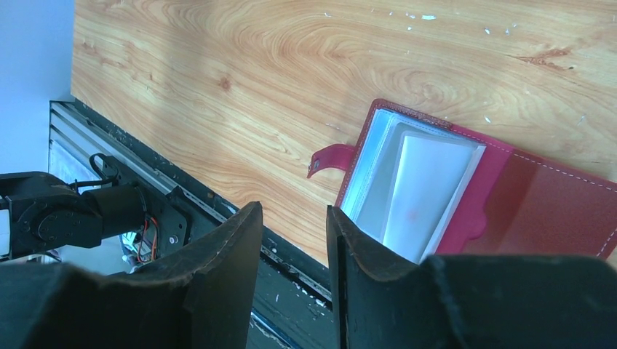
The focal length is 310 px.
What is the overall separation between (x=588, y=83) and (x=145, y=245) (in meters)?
0.478

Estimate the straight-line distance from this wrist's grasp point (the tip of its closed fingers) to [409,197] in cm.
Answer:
7.4

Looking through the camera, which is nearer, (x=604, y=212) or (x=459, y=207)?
(x=604, y=212)

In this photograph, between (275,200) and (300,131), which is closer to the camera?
(300,131)

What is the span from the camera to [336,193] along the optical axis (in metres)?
0.263

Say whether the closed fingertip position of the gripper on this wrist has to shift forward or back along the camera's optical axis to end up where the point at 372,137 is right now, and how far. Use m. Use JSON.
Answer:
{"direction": "forward", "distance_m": 0.080}

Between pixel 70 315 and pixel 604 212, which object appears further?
pixel 604 212

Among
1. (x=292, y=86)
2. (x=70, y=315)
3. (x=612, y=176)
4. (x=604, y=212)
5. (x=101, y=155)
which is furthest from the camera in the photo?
(x=101, y=155)

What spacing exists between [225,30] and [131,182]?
243mm

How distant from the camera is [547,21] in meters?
0.175

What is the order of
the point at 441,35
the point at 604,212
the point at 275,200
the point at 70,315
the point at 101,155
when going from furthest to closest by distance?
the point at 101,155, the point at 275,200, the point at 441,35, the point at 604,212, the point at 70,315

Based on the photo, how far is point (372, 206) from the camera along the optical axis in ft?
0.769

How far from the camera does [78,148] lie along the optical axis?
515 millimetres

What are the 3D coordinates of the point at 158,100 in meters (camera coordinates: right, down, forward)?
(-0.181, -0.089, 0.383)

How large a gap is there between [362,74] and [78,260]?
61.2 cm

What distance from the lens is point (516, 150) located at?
17.6 centimetres

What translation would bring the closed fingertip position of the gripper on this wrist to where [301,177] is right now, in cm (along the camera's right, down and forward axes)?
(0.3, -1.4, 13.1)

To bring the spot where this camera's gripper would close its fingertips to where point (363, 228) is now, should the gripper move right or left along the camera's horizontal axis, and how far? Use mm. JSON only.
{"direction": "right", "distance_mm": 51}

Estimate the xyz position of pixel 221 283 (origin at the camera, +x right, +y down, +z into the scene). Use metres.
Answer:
(-0.022, 0.029, 0.082)

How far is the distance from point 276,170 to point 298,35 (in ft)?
0.394

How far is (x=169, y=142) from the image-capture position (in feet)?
1.251

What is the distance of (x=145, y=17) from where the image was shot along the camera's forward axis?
37.7 cm

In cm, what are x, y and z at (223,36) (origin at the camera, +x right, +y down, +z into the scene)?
(-8.2, -13.6, 31.1)

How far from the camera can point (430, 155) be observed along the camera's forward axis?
176mm

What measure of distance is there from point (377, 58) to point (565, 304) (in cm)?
22.4

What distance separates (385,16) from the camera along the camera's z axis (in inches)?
8.78

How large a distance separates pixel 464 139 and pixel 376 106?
66 mm
